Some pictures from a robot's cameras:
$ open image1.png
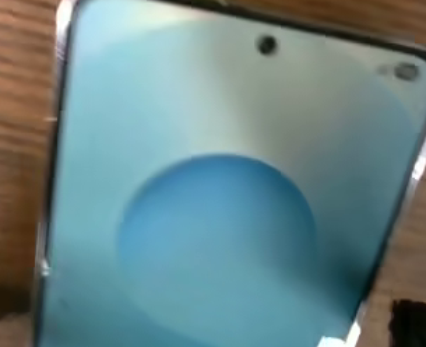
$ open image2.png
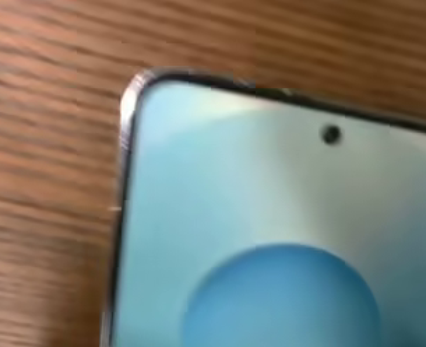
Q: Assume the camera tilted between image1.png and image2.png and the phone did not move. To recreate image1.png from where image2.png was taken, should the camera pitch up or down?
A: Down.
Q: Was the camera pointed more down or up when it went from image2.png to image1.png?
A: Down.
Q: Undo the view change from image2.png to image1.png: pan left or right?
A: Left.
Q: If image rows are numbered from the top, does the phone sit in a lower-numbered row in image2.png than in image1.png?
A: No.
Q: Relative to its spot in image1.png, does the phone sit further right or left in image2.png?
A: Right.
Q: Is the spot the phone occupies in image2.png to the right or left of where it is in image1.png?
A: Right.
